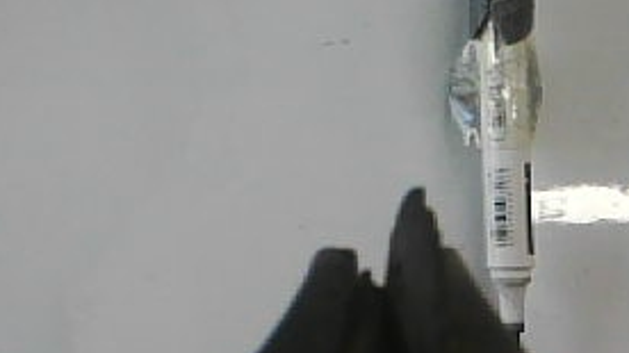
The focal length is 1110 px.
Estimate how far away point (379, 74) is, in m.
0.37
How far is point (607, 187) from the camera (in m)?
0.36
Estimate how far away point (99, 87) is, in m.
0.37
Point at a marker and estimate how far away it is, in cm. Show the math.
Position in the image: (493, 76)
Opposite edges: (459, 122), (534, 122)
Size in the image = 534 - 459 = 75 px
Physical size ≈ 2.4 cm
Distance from the camera = focal length × physical size / size in the image = 1110 × 2.4 / 75 = 35.5 cm
